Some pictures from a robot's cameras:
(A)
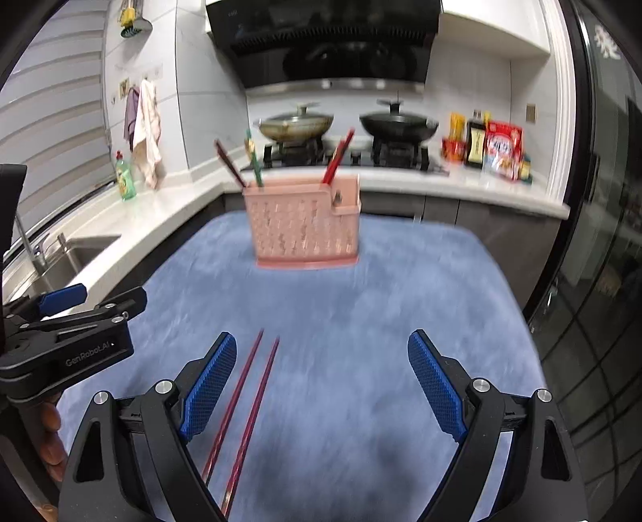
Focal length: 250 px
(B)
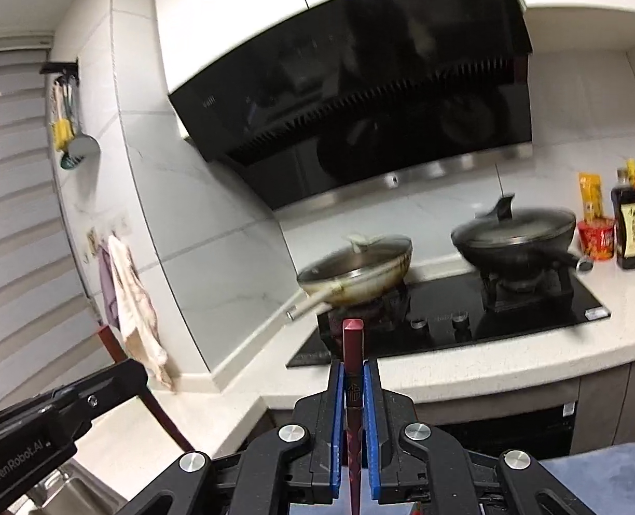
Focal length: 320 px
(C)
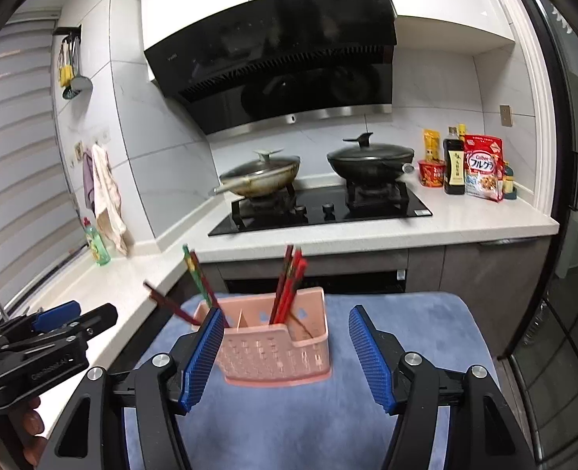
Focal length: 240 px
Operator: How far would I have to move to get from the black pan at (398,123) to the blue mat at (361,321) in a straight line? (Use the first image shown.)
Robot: 74.0 centimetres.
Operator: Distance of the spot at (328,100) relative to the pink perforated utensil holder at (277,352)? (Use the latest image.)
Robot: 97.9 centimetres.
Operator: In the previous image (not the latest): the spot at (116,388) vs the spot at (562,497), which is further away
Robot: The spot at (116,388).
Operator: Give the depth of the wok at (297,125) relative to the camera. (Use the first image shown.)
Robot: 80.7 centimetres.
